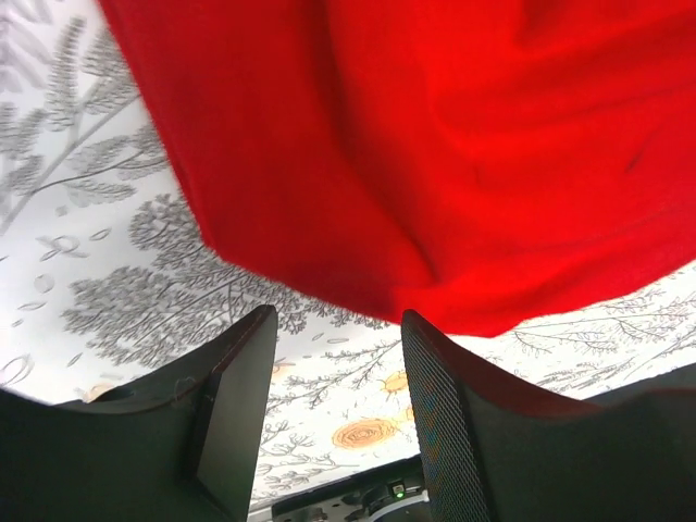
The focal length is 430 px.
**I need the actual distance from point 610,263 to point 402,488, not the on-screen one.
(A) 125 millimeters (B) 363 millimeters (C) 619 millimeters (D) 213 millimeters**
(D)

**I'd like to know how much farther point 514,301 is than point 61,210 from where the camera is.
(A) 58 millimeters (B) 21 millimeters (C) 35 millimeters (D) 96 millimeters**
(A)

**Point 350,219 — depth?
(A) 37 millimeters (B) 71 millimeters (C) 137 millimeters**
(C)

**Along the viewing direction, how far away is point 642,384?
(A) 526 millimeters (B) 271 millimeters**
(B)

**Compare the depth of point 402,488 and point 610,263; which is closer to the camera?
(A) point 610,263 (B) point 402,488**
(A)

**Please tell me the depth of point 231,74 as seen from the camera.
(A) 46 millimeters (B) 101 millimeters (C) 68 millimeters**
(B)

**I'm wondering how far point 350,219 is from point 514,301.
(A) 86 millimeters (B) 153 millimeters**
(A)

